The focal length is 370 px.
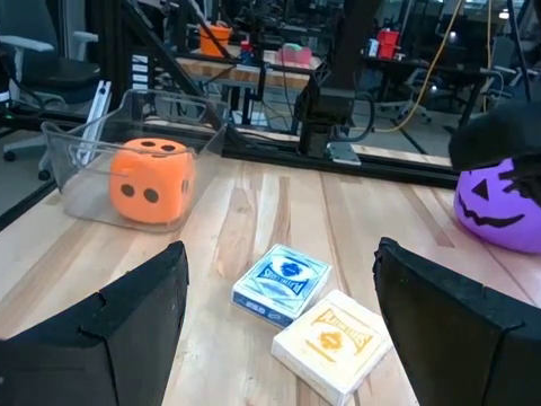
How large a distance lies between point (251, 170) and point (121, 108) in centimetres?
23.4

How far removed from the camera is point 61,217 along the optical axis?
422 millimetres

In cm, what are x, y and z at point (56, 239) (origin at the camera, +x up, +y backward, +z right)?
(-4.0, -38.5, -23.1)

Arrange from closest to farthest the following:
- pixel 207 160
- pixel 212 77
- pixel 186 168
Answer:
pixel 186 168 → pixel 207 160 → pixel 212 77

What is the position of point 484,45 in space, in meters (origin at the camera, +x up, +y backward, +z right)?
(1.784, -4.229, 2.420)

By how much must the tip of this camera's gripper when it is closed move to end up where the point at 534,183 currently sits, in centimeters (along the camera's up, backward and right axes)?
(2.9, -11.3, 15.1)

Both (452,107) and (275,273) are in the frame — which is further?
(452,107)

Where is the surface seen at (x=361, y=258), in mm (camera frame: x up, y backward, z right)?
(-65, -438, 106)

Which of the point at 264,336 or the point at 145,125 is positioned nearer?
the point at 264,336

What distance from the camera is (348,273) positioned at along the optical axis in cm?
41.0

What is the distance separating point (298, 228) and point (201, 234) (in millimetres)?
127

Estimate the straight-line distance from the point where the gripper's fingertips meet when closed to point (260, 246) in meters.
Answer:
0.324

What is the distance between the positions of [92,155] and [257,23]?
148.6cm

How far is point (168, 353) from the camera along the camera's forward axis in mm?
88

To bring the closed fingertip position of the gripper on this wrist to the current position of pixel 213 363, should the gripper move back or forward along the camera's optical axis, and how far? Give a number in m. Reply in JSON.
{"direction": "forward", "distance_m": 0.173}

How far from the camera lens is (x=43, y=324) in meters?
0.061

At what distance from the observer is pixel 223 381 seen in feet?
0.888

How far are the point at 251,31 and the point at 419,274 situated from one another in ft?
5.918

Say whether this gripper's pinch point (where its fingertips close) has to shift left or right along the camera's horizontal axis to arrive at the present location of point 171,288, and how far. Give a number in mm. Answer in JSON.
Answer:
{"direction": "left", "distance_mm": 29}

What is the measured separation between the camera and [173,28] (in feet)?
5.885

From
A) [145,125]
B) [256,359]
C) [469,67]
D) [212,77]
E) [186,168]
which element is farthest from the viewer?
[469,67]

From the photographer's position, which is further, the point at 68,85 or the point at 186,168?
the point at 68,85

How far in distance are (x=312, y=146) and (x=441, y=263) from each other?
0.959ft

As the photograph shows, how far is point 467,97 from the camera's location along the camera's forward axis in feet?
14.646

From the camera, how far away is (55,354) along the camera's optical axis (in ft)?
0.148

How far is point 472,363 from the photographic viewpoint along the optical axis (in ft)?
0.221

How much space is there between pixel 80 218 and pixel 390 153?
62.6 cm
